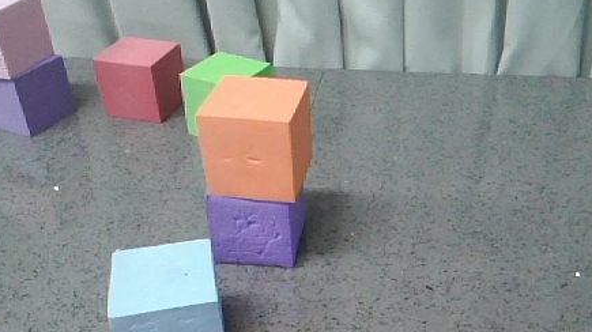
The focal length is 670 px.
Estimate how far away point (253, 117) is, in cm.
41.9
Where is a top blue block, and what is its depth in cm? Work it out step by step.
Pixel: (154, 278)
Opposite edges: (110, 285), (214, 270)
Span in pixels = sqrt((214 - 110)**2 + (285 - 270)**2) = 105 px
Real span ~ 5.8 cm
Depth = focal length * real span / span in pixels = 670 * 5.8 / 105 = 37.0 cm
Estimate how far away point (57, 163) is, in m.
0.60
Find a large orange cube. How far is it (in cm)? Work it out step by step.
Pixel: (253, 120)
Opposite edges: (249, 198), (257, 78)
Span in pixels = sqrt((257 - 249)**2 + (198 - 78)**2) = 120 px
Real span ~ 8.2 cm
Depth = focal length * real span / span in pixels = 670 * 8.2 / 120 = 45.8 cm
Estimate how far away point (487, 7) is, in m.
0.71
